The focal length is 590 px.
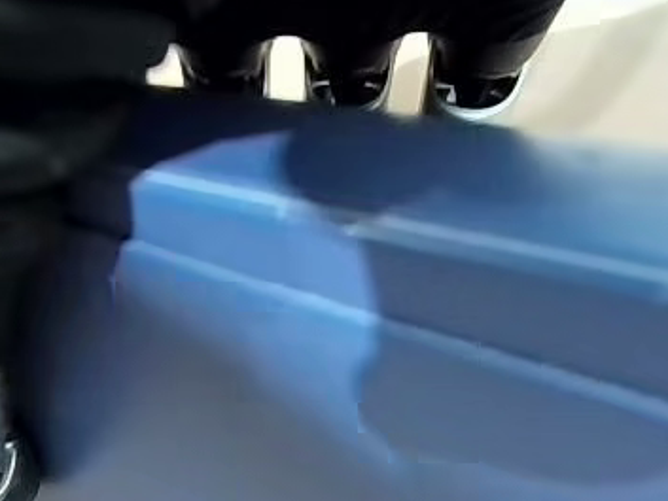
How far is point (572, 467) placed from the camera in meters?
0.058

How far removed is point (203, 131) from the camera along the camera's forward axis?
0.073m

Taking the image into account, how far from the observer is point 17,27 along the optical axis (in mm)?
50

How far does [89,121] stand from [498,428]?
5.1 cm

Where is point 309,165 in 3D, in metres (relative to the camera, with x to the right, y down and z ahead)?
(-0.003, -0.009, 0.067)

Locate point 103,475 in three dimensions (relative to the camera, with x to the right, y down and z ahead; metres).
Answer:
(-0.035, 0.035, 0.085)

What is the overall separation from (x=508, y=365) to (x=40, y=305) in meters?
0.059

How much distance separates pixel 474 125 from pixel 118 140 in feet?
0.134

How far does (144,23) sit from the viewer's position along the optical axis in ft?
0.199

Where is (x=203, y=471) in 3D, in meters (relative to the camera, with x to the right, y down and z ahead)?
(-0.017, 0.030, 0.076)

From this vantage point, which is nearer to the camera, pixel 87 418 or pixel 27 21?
pixel 27 21

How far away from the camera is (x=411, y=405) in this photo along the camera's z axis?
0.062 metres

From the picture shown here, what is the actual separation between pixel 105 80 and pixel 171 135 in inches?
0.48

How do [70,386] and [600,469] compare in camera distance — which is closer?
[600,469]

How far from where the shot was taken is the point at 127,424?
0.079 m

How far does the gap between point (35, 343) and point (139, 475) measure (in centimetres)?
2.5

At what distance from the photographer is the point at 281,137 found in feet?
0.235

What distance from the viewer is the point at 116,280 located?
71mm

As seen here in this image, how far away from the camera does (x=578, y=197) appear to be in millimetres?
61
